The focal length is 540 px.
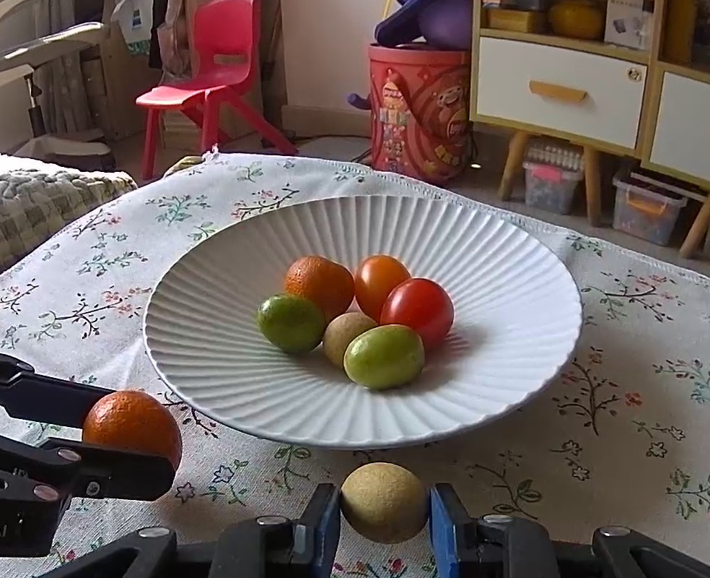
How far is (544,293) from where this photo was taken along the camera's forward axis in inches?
10.01

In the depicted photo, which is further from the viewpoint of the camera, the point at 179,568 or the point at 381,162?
the point at 381,162

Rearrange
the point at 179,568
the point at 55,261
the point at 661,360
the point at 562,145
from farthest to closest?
the point at 562,145 → the point at 55,261 → the point at 661,360 → the point at 179,568

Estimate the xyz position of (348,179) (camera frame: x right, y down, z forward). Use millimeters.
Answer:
(-6, -91, 442)

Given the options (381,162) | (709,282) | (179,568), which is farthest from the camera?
(381,162)

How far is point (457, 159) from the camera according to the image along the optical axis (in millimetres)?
1303

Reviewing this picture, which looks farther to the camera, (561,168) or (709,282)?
(561,168)

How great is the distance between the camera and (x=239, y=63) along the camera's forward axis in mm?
1417

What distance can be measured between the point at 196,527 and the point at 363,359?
0.321ft

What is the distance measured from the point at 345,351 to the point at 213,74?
142.6cm

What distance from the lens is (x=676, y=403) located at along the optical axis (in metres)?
0.238

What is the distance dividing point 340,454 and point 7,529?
0.464 feet

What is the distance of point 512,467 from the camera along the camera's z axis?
8.20 inches

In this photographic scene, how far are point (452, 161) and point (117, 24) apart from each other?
1405mm

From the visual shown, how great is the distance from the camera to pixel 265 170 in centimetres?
45.9

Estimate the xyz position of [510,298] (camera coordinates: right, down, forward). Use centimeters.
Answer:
(7.9, 0.3, 26.6)

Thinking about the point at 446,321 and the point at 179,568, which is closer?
the point at 179,568

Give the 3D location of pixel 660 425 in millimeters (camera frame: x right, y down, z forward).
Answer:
(149, 62, 225)

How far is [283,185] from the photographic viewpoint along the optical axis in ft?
1.448

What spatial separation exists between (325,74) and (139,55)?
0.752 m

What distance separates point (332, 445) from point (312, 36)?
65.81 inches

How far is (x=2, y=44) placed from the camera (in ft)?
5.253

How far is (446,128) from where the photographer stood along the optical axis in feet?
4.088
